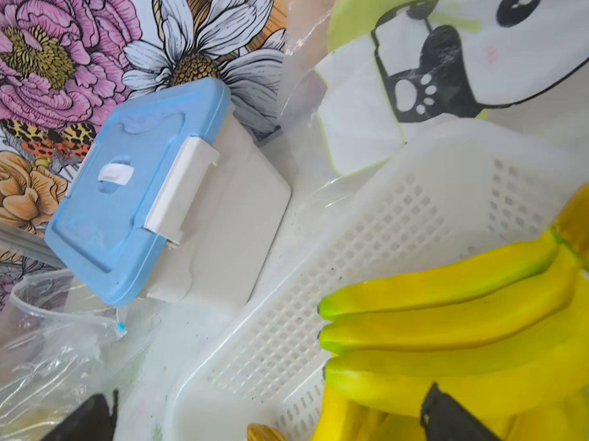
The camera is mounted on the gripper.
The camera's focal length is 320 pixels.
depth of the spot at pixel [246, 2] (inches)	17
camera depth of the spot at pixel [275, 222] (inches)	17
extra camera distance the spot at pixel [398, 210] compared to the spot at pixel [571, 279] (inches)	4
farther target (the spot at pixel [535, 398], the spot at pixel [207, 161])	spot at pixel [207, 161]
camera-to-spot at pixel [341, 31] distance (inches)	14
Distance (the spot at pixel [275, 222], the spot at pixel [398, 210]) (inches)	8
